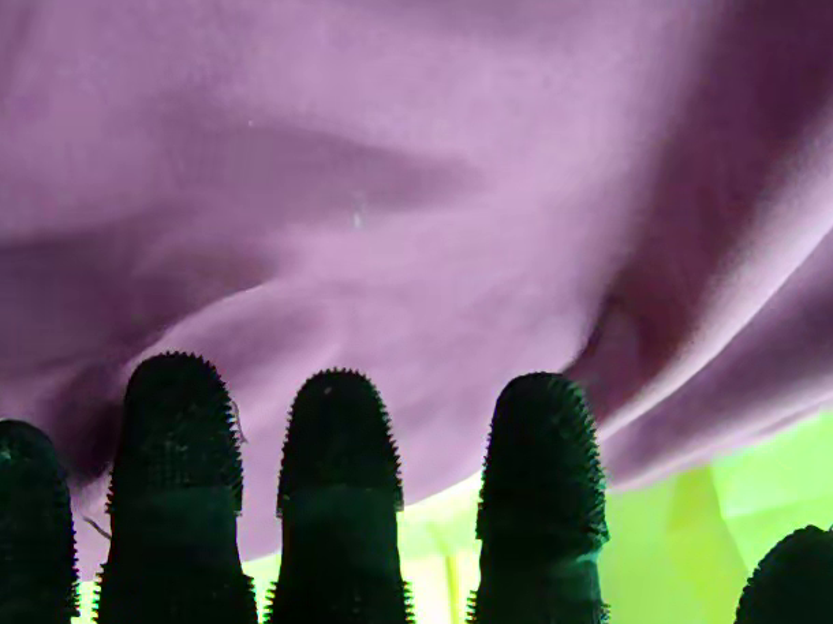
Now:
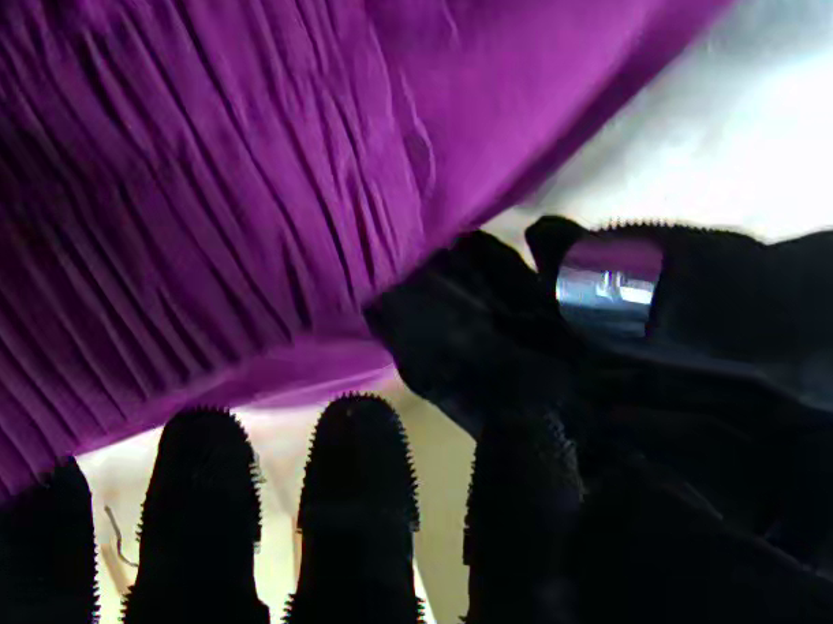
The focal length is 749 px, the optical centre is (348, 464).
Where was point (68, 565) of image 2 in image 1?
on the gripper
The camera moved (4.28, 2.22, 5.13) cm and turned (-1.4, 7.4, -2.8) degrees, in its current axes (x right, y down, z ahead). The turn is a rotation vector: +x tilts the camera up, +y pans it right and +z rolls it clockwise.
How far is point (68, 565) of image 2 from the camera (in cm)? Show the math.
Match in image 1: it moves with the camera, so can't triangulate
Estimated depth ≈ 9.6 cm
